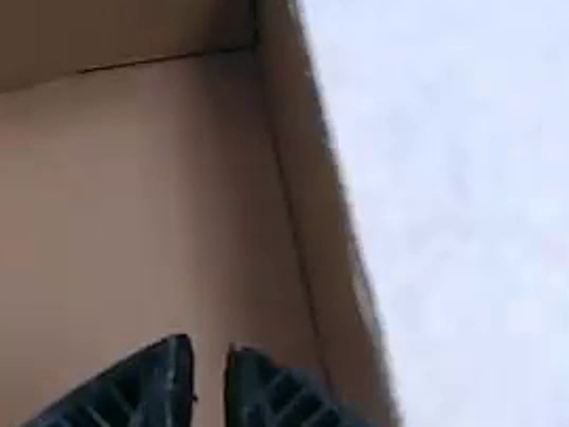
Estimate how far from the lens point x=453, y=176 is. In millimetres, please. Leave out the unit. 252
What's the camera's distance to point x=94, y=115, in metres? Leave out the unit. 0.261
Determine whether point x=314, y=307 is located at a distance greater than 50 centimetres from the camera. no
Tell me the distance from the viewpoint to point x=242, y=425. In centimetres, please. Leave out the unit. 12.3
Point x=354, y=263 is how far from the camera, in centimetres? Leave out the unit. 18.1
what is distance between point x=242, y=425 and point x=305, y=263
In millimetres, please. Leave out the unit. 107
